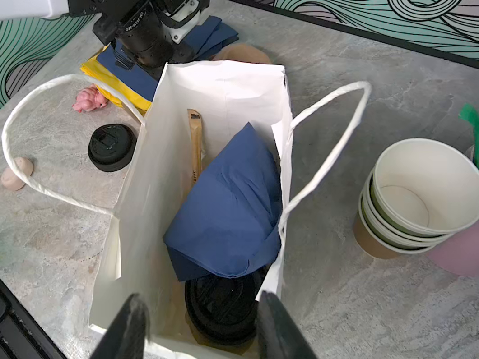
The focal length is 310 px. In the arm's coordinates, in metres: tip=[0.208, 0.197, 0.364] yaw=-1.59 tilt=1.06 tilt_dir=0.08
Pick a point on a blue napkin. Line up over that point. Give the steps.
Blue napkin: at (221, 238)
Spot straight below the gripper: (245, 342)
Offset right in the picture ≈ -0.005 m
Offset up in the picture ≈ 0.065 m
Picture right, in the arm's axes = (cos(yaw), sin(yaw)) = (cos(-1.59), sin(-1.59)) = (-0.019, -1.000)
Picture up, in the arm's axes = (-sin(yaw), cos(yaw)) = (1.000, -0.019)
Move = offset right × picture right + offset up × picture up = -0.005 × (-0.019, -1.000) + 0.065 × (1.000, -0.019) = (0.065, 0.004) m
Target = tip + move = (0.208, 0.197) + (0.065, 0.004) = (0.273, 0.201) m
Distance to move = √(0.065² + 0.004²) = 0.065 m
Lined up to begin with (within 0.02 m)? 0.065 ≥ 0.02, so no
